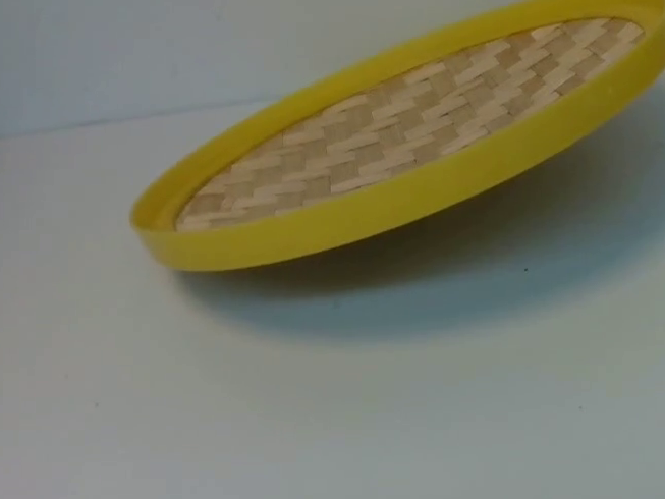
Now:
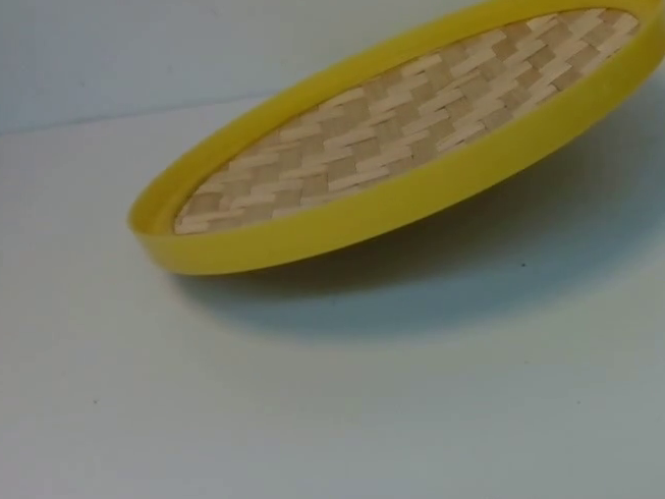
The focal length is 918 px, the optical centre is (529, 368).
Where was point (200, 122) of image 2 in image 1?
[203, 126]
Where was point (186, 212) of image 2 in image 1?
[188, 212]
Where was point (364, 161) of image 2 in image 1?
[366, 164]
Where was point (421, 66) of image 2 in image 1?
[424, 72]
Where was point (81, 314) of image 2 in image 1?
[83, 314]
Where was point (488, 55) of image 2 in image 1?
[491, 63]
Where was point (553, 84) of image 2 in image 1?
[556, 90]
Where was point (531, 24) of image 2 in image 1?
[535, 34]
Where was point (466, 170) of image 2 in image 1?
[469, 171]
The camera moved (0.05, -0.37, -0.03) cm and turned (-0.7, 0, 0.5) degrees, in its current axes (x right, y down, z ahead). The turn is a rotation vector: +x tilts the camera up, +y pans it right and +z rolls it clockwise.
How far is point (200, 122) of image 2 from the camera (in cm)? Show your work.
Match in image 1: (203, 126)
Lens distortion: small
With the camera's turn undone = (203, 126) rotated by (0.7, 0, -0.5) degrees = (200, 117)
Parallax in y = 117 - 122 = -5 px, too small to triangulate
Depth by eye ≈ 55.3 cm
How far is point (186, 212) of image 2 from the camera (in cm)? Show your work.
Match in image 1: (188, 212)
Lens distortion: small
With the camera's turn undone = (188, 212) rotated by (0.7, 0, -0.5) degrees = (186, 203)
Parallax in y = 203 - 212 = -9 px, too small to triangulate
Depth by eye ≈ 43.7 cm
